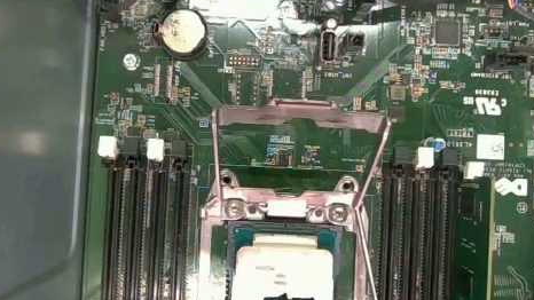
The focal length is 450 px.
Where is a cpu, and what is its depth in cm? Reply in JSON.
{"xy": [262, 276], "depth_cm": 19.8}
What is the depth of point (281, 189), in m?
0.21
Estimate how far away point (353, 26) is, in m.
0.21
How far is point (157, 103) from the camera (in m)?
0.21
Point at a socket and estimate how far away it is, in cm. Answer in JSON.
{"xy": [287, 207], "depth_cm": 20.4}
